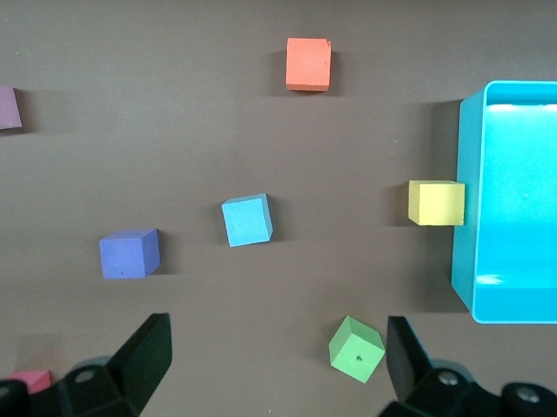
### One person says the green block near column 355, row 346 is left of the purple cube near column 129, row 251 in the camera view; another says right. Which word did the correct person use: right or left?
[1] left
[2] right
2

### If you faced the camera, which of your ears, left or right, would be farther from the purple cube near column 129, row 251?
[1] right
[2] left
2

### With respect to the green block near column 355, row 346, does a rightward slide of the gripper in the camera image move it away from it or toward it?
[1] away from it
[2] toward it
2

